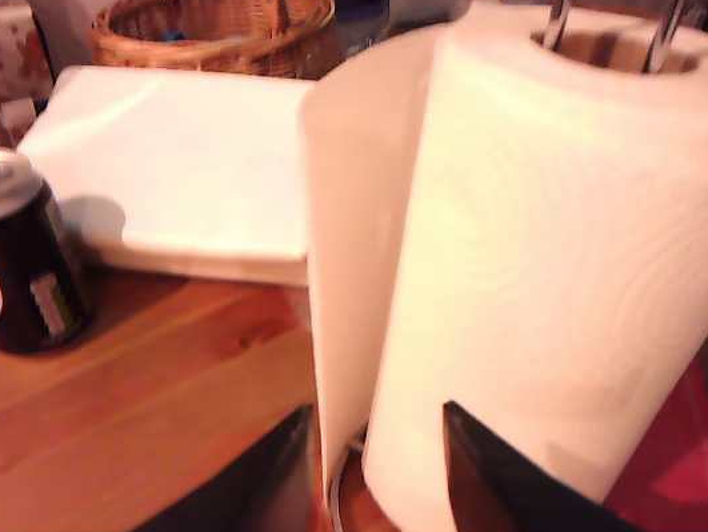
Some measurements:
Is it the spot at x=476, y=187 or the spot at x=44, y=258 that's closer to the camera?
spot at x=476, y=187
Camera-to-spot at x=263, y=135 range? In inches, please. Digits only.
16.6
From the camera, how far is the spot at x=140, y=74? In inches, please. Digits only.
18.1
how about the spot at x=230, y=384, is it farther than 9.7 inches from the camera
Yes
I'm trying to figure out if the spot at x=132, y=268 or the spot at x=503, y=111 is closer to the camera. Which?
spot at x=503, y=111
